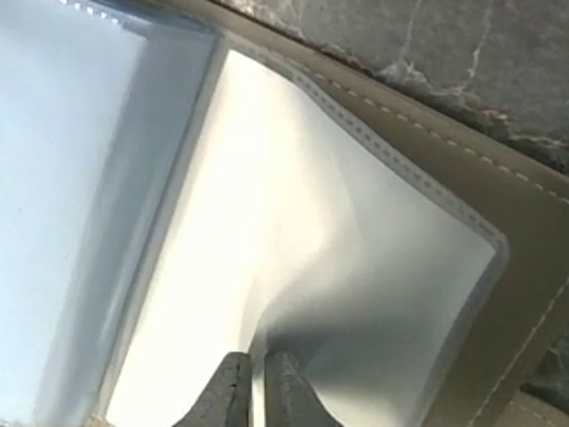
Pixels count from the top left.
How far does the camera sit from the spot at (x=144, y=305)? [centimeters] Approximately 15.5 centimeters.
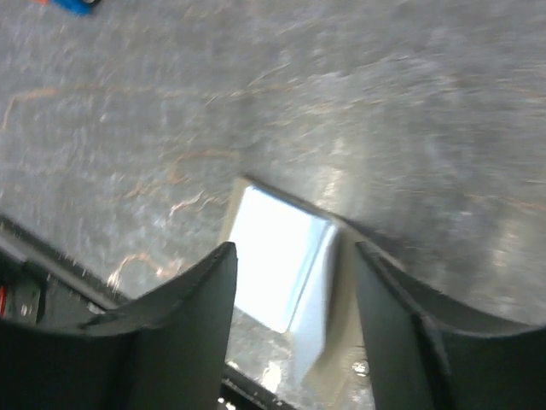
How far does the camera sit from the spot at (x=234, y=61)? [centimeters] Approximately 29.3 centimeters.
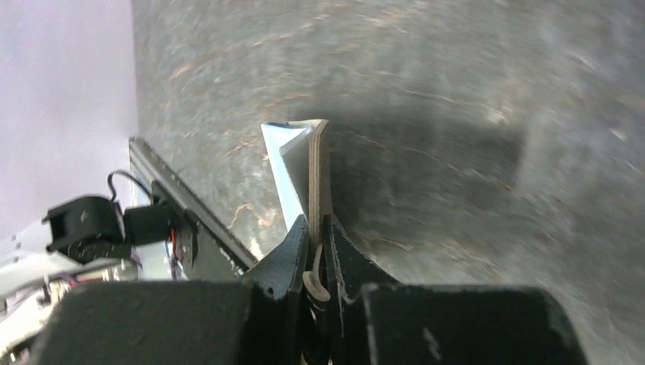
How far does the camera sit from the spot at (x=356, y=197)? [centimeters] Approximately 21.7 centimeters.
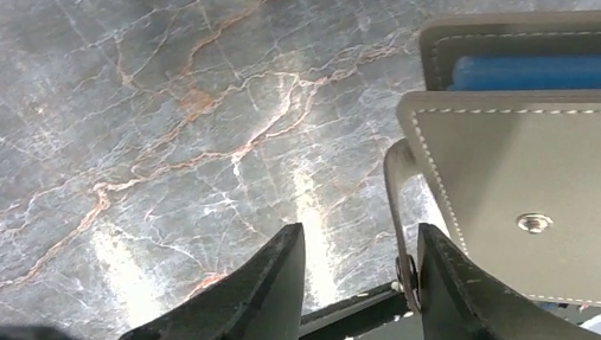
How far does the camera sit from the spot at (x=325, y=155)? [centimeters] Approximately 21.5 centimeters.
